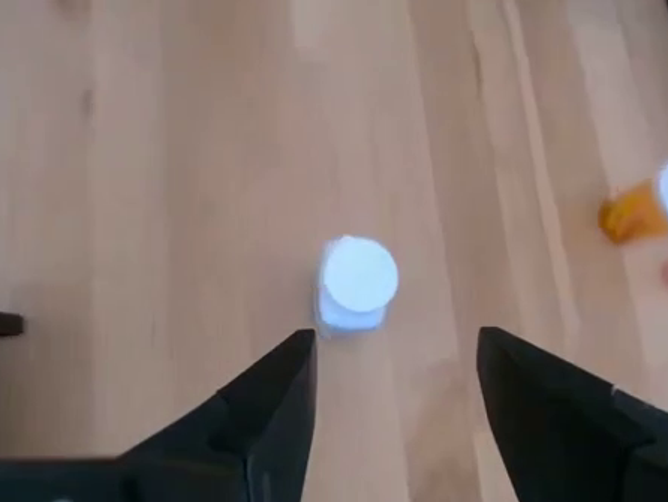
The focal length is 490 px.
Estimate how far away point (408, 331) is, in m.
0.332
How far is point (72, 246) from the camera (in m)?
0.308
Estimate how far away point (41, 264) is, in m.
0.303
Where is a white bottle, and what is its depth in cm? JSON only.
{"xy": [357, 270], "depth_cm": 25.1}
